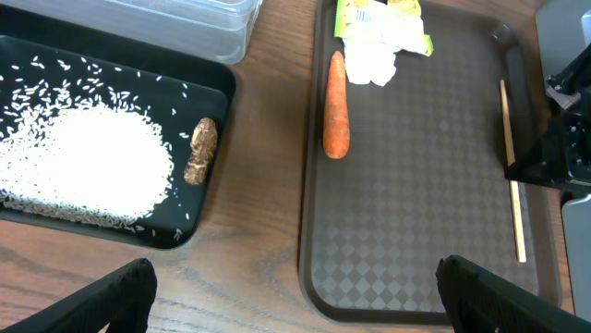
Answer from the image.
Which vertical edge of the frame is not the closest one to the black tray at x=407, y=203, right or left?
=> left
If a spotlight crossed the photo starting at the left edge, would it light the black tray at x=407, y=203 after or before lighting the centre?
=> after
